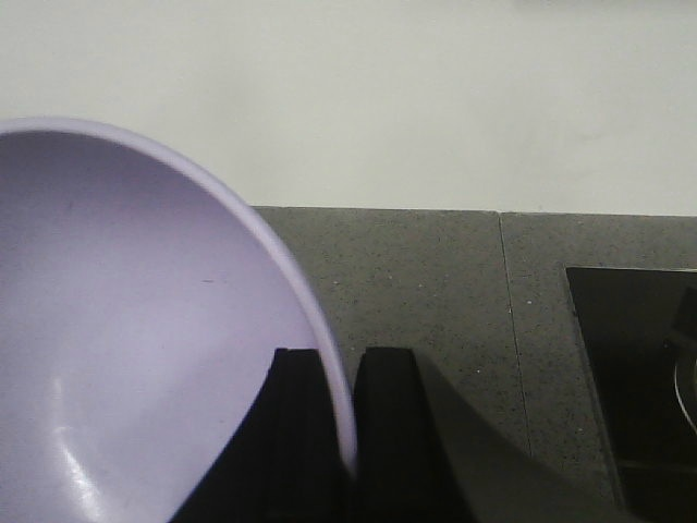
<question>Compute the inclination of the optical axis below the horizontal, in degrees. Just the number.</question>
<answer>40</answer>
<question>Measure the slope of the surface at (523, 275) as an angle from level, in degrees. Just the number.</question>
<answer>0</answer>
